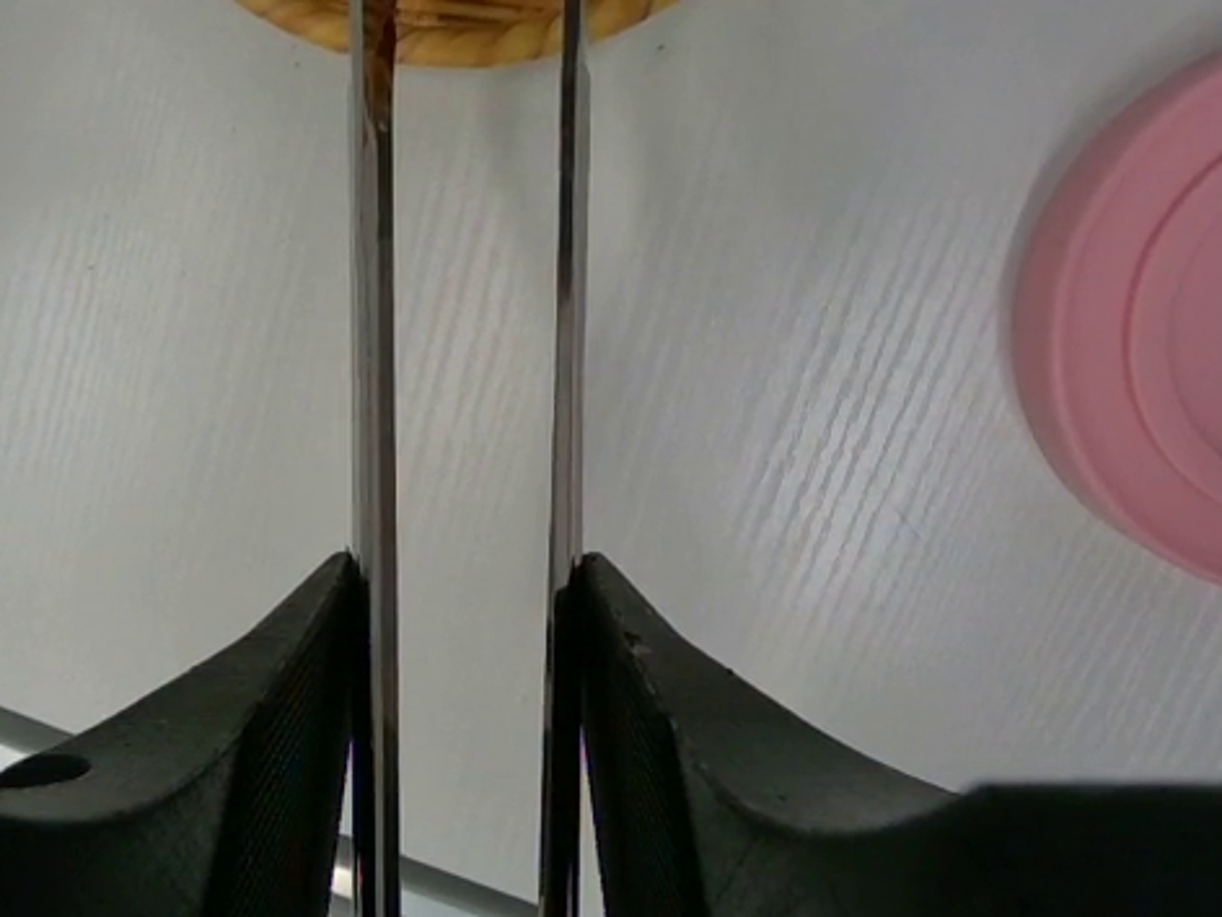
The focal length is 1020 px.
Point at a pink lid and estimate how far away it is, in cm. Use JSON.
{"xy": [1166, 335], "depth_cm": 21.1}
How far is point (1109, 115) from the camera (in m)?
0.221
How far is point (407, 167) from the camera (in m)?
0.245
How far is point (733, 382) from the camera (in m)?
0.245
